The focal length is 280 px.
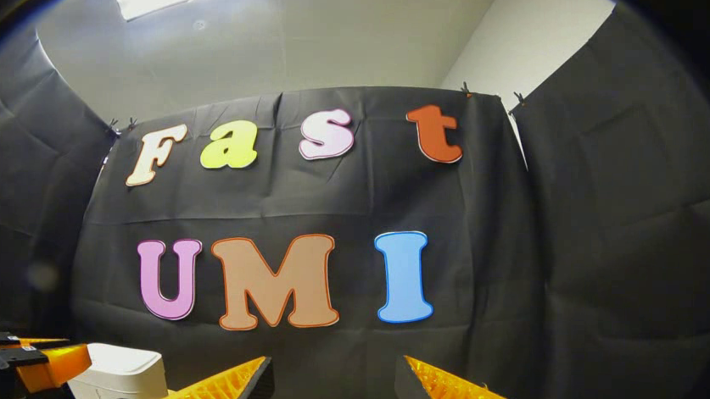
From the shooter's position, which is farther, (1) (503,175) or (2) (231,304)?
(1) (503,175)

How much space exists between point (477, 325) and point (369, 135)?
788mm

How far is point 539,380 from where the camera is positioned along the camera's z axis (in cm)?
58.8

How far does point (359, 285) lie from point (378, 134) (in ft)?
1.975

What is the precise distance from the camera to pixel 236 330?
0.663 metres

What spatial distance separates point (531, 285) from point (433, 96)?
93.8 centimetres

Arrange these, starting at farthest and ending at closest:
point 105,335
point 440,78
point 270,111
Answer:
1. point 440,78
2. point 270,111
3. point 105,335

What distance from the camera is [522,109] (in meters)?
1.036

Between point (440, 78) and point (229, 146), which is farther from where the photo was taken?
point (440, 78)

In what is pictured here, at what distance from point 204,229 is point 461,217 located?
816 mm

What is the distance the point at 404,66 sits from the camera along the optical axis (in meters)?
2.069

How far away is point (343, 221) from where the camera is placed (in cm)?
81.0

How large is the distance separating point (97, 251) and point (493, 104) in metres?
1.849

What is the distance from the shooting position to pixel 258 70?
193.8cm

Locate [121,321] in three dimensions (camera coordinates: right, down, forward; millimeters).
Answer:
(-804, 419, 613)

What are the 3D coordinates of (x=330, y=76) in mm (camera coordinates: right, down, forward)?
(-171, -1172, 2112)

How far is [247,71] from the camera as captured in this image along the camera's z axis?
192.2 cm

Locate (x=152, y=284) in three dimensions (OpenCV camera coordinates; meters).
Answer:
(-0.660, 0.274, 0.692)

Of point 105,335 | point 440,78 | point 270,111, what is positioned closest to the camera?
point 105,335

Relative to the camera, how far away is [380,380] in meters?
0.608

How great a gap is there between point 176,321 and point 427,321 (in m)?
0.772

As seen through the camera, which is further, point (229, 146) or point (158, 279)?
point (229, 146)

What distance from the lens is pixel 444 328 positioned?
676mm
